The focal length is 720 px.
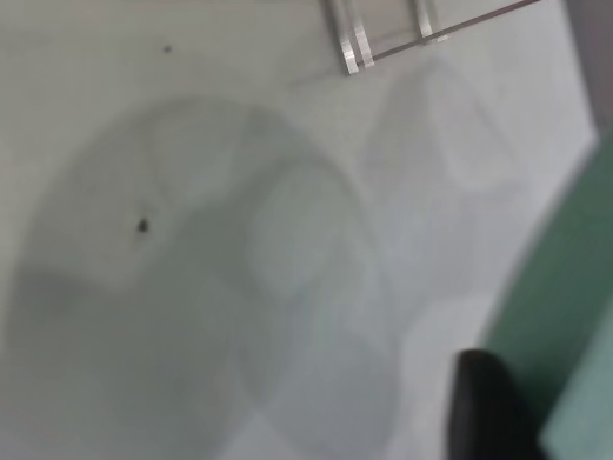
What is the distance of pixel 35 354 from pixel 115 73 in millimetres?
90

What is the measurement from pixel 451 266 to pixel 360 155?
10.1cm

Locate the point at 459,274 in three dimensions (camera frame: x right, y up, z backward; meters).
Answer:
(0.086, -0.025, -0.408)

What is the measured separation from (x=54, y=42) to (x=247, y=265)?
0.102 meters

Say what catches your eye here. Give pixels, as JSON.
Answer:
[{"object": "plate", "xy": [602, 302]}]

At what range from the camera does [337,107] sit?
32.4 centimetres

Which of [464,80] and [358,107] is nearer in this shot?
[358,107]

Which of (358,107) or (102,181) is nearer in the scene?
(102,181)

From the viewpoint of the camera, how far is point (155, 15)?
243 mm

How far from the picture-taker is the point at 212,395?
9.73 inches

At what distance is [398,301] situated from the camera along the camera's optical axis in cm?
35.2

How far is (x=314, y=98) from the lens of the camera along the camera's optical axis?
1.022 ft

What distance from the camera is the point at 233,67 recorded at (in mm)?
271

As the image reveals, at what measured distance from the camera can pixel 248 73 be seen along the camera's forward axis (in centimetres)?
27.8

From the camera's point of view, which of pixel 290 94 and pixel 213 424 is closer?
pixel 213 424

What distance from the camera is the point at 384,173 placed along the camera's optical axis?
1.157ft

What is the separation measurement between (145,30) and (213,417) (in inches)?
5.21

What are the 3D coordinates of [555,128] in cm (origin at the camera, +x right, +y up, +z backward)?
(19.1, 7.8, -56.1)
